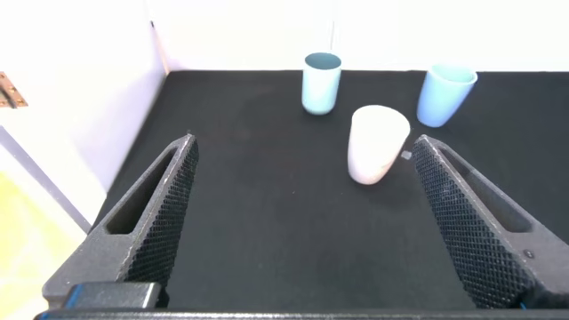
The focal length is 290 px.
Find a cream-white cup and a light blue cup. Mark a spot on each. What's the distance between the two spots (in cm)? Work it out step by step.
Cream-white cup: at (376, 143), depth ≈ 37.4 cm
Light blue cup: at (444, 94), depth ≈ 47.7 cm
Gap in the image plane ≈ 17.4 cm
Depth gap = 47.7 - 37.4 = 10.3 cm
Straight-line distance = √(gap in the image plane² + depth gap²) = √(17.4² + 10.3²) = 20.2 cm
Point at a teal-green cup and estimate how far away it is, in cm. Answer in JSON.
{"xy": [321, 84], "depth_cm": 51.4}
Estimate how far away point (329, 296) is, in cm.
32.8
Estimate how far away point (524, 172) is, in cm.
46.2
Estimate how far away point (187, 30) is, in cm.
63.7
